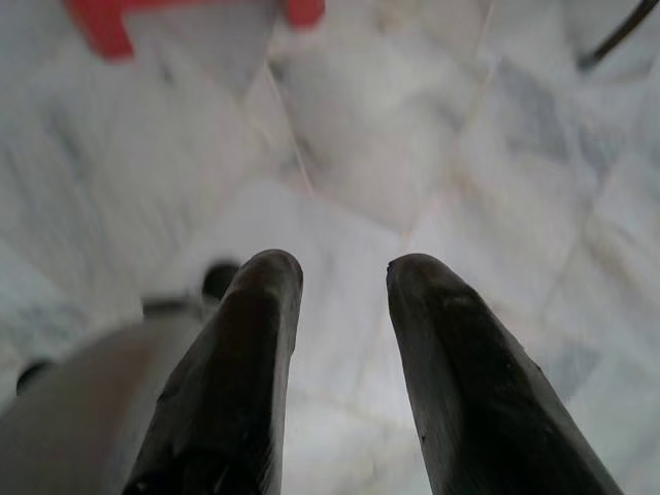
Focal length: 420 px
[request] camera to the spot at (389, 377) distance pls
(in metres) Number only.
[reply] 0.684
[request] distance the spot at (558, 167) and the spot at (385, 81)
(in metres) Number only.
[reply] 0.338
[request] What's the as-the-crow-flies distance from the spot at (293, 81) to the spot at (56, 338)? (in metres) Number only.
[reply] 0.526
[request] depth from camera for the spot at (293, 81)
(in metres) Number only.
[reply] 0.643
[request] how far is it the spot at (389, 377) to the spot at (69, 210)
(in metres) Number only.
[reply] 0.556
